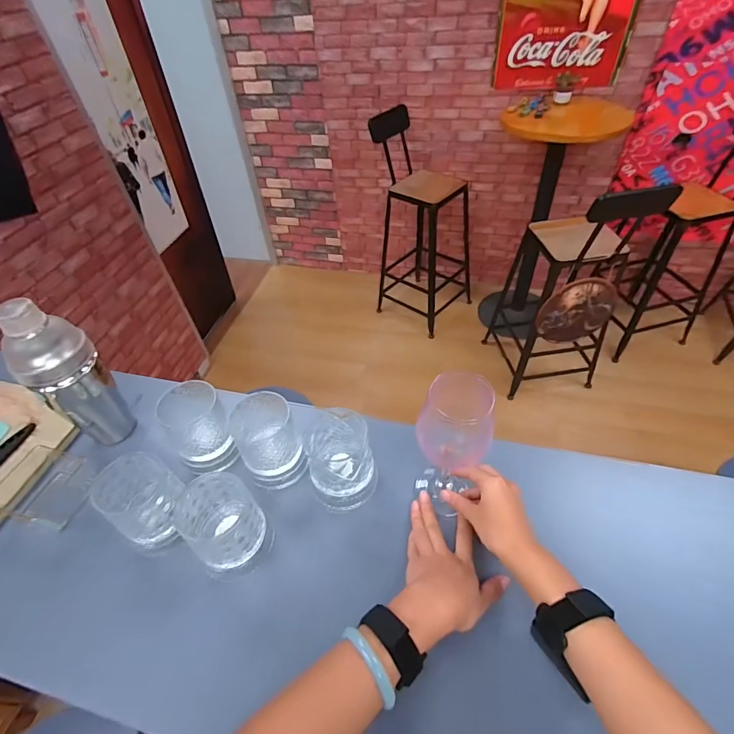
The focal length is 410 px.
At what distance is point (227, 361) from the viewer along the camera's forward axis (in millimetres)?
2095

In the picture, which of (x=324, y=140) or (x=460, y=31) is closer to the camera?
(x=460, y=31)

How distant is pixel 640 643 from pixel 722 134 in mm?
1925

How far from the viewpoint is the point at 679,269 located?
6.681 feet

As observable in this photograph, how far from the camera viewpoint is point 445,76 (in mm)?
1821

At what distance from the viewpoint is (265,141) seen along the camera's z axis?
2202 millimetres

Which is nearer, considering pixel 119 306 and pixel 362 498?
pixel 362 498

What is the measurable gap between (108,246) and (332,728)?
1653mm

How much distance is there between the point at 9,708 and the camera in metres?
0.963

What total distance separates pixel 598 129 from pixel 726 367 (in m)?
1.246

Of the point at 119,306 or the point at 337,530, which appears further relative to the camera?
the point at 119,306

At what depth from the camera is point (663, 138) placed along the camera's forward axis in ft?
5.748

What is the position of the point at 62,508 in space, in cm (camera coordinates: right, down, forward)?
(-37.7, 17.5, 50.5)

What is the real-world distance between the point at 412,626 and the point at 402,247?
2288 mm

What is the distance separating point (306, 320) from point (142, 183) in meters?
0.937

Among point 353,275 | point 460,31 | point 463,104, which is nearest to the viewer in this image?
point 460,31

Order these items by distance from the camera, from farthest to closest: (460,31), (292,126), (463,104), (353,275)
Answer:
(353,275) > (292,126) > (463,104) > (460,31)

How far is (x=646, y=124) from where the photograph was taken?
171.9cm

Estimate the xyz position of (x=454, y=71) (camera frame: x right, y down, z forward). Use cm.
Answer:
(38.4, -130.2, 180.2)

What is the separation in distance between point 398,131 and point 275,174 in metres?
0.797

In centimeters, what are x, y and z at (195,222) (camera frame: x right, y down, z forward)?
(-85.3, -71.9, 203.1)

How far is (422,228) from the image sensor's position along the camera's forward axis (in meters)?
2.248

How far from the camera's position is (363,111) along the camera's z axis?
2000 millimetres
